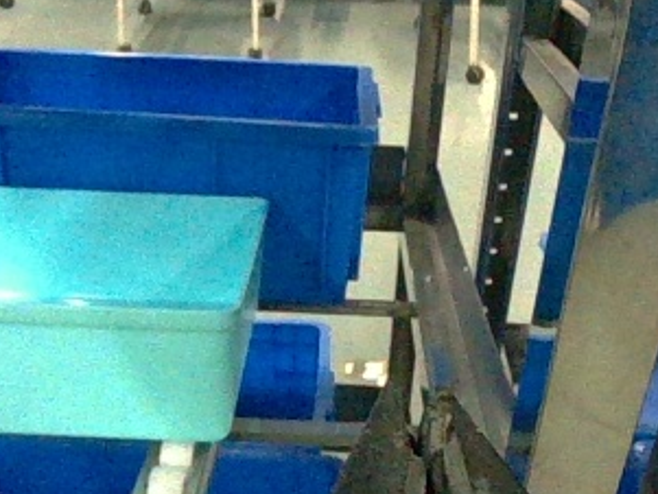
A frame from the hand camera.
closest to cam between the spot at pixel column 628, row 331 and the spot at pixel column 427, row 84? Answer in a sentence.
Of the spot at pixel column 628, row 331 and the spot at pixel column 427, row 84, the camera is closer to the spot at pixel column 628, row 331.
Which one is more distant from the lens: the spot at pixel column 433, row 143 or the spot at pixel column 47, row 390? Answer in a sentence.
Out of the spot at pixel column 433, row 143 and the spot at pixel column 47, row 390, the one further from the camera is the spot at pixel column 433, row 143.
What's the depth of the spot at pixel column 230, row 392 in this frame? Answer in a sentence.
The spot at pixel column 230, row 392 sits 59.1 cm from the camera.
